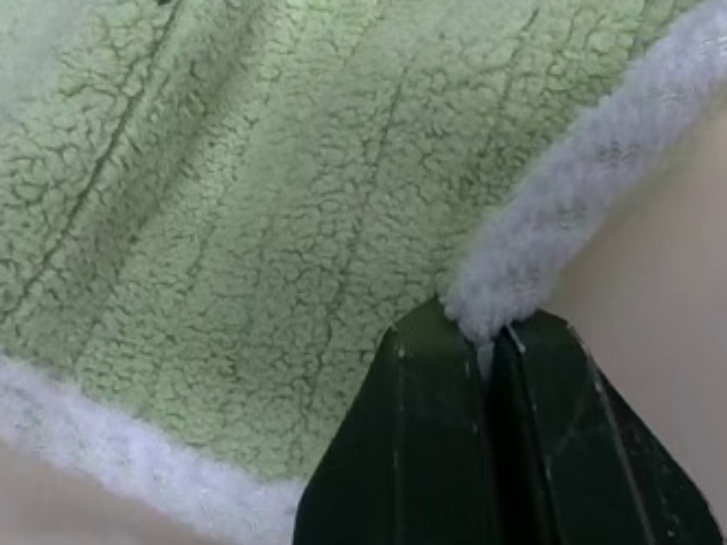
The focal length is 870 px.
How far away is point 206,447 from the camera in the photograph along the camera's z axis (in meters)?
0.10

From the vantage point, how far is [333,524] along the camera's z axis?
0.06 meters

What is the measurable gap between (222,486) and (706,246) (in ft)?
0.19

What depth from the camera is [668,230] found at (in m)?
0.09

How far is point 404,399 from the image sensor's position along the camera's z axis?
0.07 meters

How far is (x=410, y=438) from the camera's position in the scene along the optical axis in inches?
2.69

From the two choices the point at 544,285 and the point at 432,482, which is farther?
the point at 544,285

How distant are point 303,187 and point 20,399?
3.9cm

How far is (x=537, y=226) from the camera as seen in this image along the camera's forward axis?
0.09 meters

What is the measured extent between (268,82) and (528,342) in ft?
0.15

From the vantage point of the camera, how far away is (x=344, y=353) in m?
0.10

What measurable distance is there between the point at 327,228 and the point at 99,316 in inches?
1.08

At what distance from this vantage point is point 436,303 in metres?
0.09

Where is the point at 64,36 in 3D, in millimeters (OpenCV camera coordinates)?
(-38, -30, 110)

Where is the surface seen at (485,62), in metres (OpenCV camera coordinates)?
(0.014, -0.024, 0.098)

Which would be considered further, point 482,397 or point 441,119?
point 441,119

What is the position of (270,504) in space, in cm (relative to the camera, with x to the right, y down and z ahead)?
(-1.0, 2.5, 9.2)

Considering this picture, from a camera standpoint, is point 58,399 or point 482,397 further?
point 58,399

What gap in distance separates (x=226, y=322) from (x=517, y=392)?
0.121ft

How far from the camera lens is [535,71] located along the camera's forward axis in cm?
9.6
